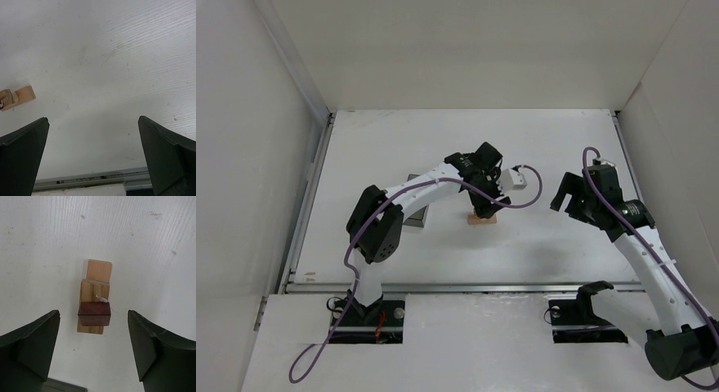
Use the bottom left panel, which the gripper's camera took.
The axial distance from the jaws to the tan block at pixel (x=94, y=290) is 0.9 in.
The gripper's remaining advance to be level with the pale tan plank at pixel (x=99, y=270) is 2.7 in.
